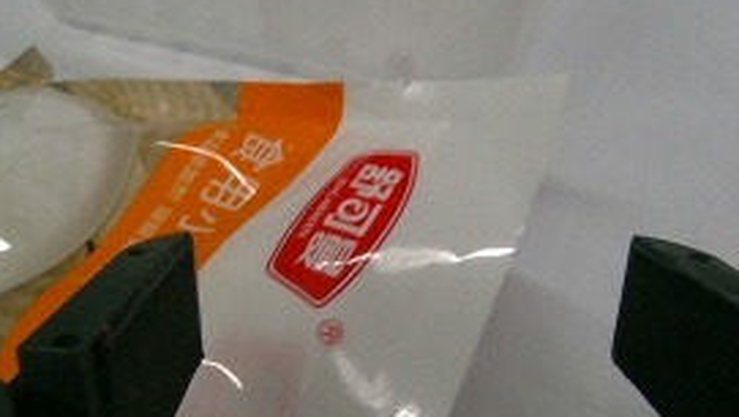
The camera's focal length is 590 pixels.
Going straight from the bag at (230, 290) to pixel (732, 12) covers 0.217 m.
Going straight from pixel (263, 208) to pixel (407, 102) covers 0.048 m.
Going straight from pixel (462, 284) to pixel (369, 233) covers 0.024 m.
